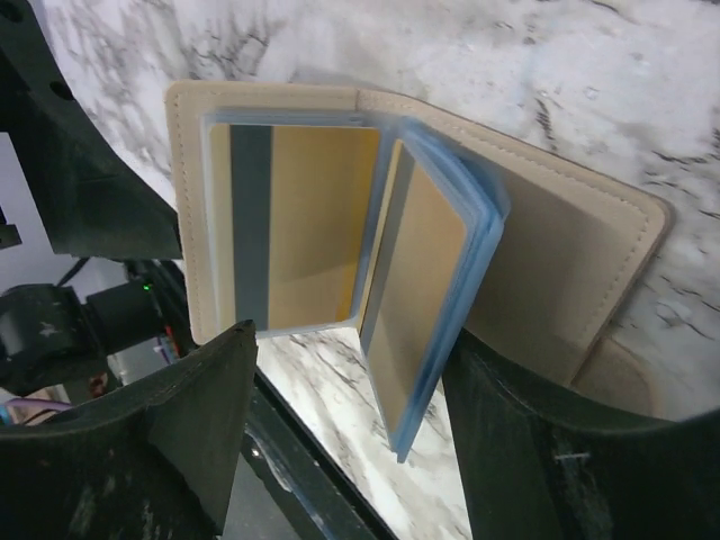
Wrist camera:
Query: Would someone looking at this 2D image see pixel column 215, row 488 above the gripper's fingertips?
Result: No.
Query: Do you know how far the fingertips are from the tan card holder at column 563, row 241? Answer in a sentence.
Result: The separation between the fingertips and the tan card holder at column 563, row 241 measures 7.3 cm.
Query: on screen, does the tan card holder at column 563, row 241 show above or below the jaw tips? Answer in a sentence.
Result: The tan card holder at column 563, row 241 appears above the jaw tips in the frame.
